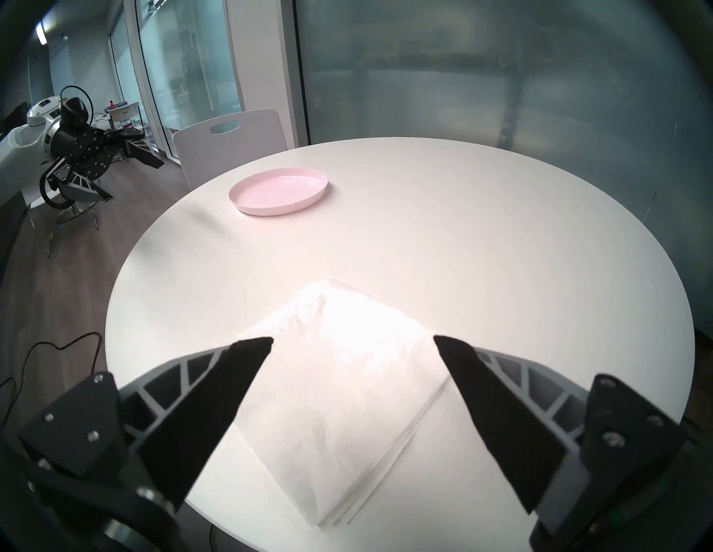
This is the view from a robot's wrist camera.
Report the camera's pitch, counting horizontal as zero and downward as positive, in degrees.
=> 42°
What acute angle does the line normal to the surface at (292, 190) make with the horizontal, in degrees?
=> 90°
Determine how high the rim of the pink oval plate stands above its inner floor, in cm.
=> 1.8 cm
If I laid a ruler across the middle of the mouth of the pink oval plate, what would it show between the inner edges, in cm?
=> 17.3 cm
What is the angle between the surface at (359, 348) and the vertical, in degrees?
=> 89°
